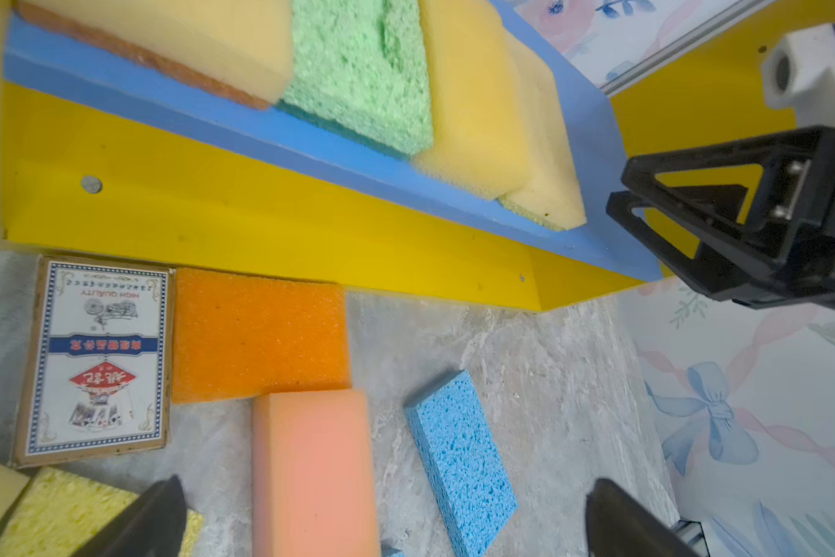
(1) Is the straight-line distance between the gripper's fingertips and the printed card box at (96, 354) at most 0.1 meters?
Solution: No
(2) To get to the printed card box at (96, 354) in this view, which way must the orange sponge slide, left or right?
Solution: left
